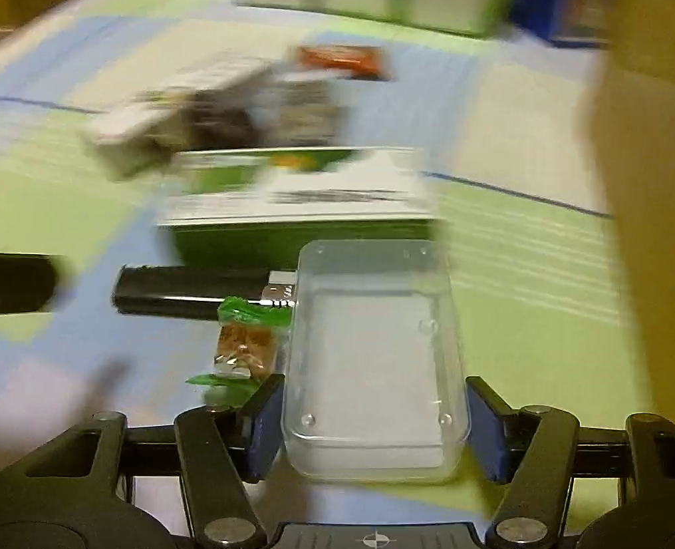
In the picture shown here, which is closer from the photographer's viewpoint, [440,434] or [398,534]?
[398,534]

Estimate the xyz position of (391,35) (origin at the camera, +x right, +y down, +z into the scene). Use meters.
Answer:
(0.044, -0.207, 0.396)

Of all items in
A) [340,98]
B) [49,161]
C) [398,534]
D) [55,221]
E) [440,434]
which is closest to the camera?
[398,534]

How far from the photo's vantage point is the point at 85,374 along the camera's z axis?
0.582ft

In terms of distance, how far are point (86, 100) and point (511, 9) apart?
402mm

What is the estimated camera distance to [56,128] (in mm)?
301

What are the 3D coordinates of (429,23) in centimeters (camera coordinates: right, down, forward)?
(8.0, -22.5, 40.4)

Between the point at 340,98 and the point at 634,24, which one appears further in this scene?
the point at 340,98

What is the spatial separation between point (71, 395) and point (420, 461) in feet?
0.441

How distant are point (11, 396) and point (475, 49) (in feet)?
1.348

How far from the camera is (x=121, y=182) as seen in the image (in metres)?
0.260

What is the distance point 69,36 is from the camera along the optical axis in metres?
0.418

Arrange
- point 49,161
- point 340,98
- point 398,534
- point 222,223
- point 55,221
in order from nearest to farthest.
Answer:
point 398,534 < point 222,223 < point 55,221 < point 49,161 < point 340,98

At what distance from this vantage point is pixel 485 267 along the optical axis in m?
0.221

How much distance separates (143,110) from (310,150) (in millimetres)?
113

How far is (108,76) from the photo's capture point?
350mm

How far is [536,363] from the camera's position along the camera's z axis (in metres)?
0.186

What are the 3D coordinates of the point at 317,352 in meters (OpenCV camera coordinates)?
(-0.006, 0.022, 0.143)

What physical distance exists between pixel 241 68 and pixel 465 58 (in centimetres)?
18.8

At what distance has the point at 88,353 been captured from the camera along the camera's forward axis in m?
0.184

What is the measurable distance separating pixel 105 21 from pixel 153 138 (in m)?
0.292

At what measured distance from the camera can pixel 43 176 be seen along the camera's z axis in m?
0.265

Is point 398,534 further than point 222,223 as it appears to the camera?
No
